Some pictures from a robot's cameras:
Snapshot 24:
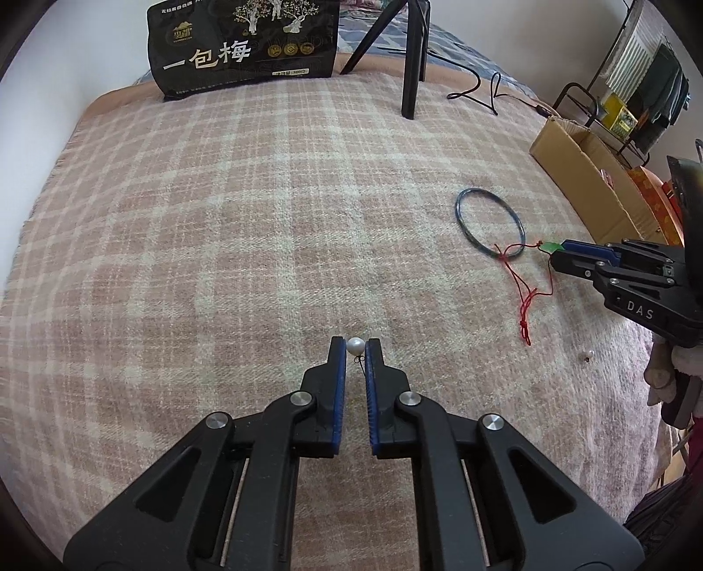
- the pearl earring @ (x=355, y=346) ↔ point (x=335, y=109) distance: 24 cm.
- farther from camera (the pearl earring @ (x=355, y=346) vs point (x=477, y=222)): Point (x=477, y=222).
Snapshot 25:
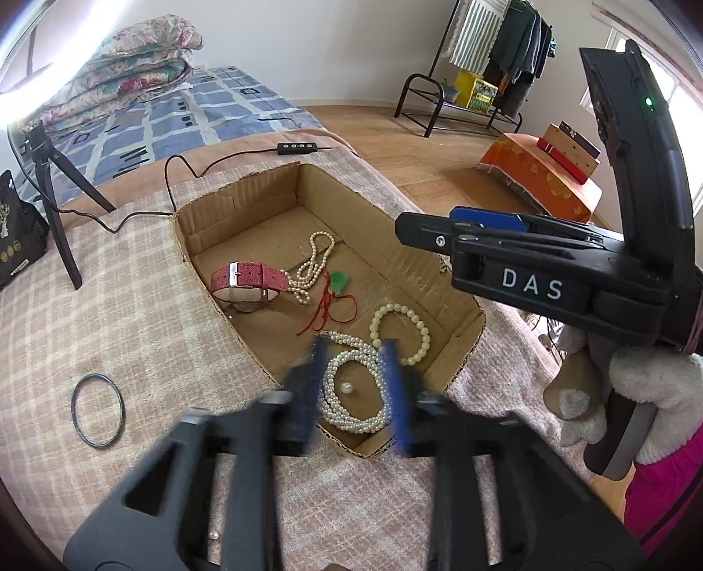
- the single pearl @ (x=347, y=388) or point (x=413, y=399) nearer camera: Point (x=413, y=399).
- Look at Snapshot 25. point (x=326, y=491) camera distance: 16 cm.
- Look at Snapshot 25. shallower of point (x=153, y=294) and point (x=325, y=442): Point (x=325, y=442).
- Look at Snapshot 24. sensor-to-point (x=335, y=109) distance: 24 cm.
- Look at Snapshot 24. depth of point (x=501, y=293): 17 cm.
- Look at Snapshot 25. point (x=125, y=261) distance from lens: 23 cm.
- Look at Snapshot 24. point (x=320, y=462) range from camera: 11 cm.
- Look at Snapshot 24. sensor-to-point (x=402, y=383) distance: 9 cm.
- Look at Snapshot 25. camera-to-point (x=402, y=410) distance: 8 cm.
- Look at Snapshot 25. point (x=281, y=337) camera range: 22 cm.
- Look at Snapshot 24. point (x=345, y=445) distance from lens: 12 cm.
